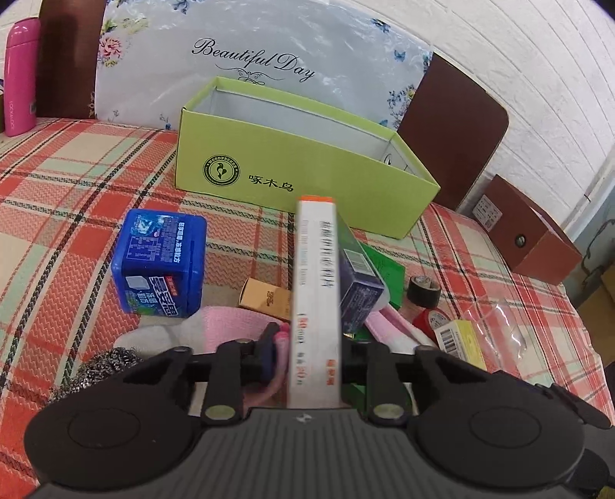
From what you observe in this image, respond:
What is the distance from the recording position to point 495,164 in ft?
1.580

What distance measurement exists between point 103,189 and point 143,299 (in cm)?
15.9

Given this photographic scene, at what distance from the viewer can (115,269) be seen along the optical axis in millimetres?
138

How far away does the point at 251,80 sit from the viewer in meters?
0.340

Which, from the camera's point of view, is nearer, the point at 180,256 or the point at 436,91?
the point at 180,256

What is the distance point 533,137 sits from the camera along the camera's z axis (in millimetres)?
430

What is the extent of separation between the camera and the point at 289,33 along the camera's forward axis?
0.964ft

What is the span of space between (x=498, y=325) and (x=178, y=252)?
1.269ft

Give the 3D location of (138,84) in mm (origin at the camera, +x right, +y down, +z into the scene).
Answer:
(-243, -259, 311)

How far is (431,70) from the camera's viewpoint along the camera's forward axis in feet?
1.098

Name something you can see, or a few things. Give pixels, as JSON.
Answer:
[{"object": "white carton", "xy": [315, 299]}]

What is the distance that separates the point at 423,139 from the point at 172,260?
0.436 meters

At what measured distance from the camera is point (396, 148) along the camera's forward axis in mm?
385

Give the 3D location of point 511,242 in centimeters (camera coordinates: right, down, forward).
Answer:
(39.2, -3.4, 43.7)

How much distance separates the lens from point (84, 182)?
0.749ft

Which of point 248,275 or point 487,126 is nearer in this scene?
point 248,275

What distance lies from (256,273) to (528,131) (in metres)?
0.618

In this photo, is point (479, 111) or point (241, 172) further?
point (479, 111)
